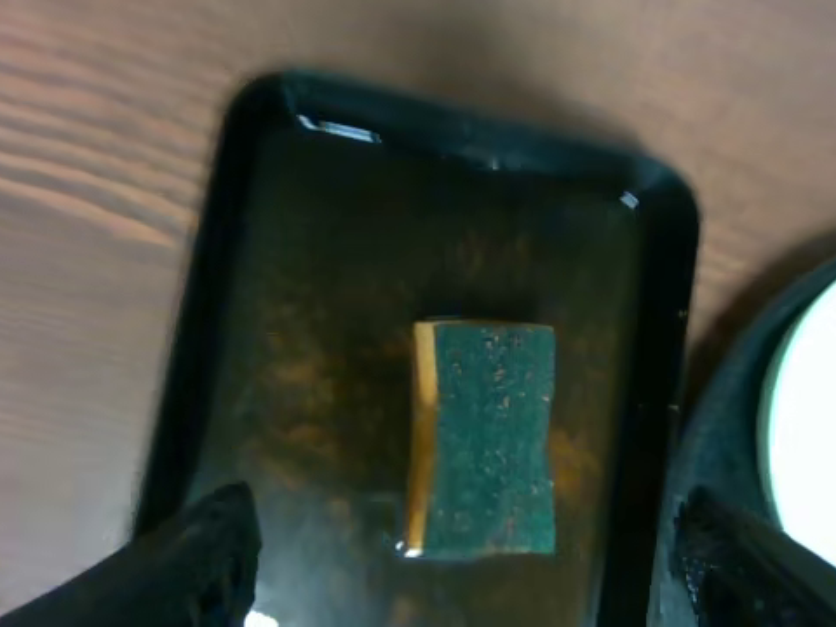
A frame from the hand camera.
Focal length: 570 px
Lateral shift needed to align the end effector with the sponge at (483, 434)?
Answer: right by 0.2 inches
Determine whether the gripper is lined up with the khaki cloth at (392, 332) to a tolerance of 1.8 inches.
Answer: I'd need a view that shows the khaki cloth, and this one doesn't.
